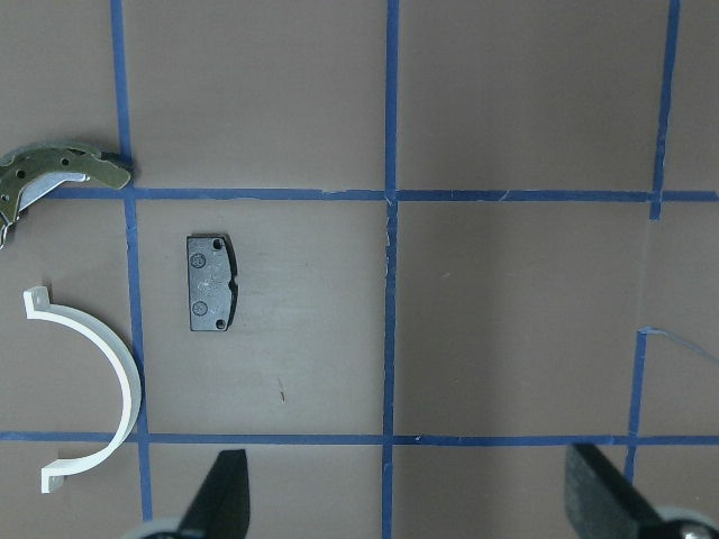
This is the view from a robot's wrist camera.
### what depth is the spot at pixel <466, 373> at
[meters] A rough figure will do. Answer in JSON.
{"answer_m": 0.50}

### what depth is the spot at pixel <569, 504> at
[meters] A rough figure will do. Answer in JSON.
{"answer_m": 0.14}

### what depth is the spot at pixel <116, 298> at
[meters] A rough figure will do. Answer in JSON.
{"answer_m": 0.49}

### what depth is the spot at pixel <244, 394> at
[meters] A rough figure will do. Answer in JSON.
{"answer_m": 0.50}

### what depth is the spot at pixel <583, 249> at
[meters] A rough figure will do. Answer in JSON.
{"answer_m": 0.48}

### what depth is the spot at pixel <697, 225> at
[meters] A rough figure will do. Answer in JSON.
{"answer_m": 0.48}

